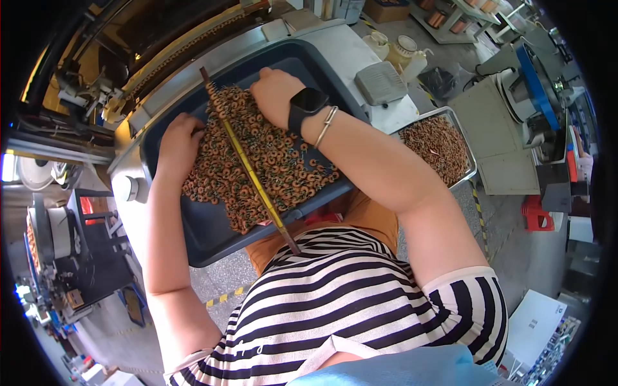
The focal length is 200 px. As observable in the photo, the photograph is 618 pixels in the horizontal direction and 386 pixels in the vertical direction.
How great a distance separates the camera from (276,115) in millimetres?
240

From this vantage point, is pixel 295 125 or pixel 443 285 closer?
pixel 443 285

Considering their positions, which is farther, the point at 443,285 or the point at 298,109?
the point at 298,109

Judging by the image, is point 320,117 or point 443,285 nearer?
point 443,285

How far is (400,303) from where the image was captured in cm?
15.7

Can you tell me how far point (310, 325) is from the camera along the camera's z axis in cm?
17.2

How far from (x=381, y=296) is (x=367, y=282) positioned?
0.024 metres

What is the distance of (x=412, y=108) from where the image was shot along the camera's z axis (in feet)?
1.059

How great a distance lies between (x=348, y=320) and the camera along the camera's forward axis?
0.164 m

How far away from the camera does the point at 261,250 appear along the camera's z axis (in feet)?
1.660

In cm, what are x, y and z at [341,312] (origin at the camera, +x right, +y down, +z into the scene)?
(3.6, 11.4, 17.3)

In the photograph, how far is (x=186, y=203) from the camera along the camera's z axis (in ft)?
1.039

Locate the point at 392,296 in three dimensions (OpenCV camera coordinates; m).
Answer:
(0.088, 0.099, 0.167)

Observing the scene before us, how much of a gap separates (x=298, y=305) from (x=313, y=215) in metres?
0.814

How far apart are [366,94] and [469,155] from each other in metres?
0.617

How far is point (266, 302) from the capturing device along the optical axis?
0.194m

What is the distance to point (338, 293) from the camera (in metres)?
0.188

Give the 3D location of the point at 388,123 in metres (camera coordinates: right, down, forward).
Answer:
(0.151, -0.138, 0.319)

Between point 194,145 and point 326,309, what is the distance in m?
0.295

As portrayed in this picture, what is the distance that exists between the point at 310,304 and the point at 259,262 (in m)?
0.356

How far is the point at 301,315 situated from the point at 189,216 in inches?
10.41
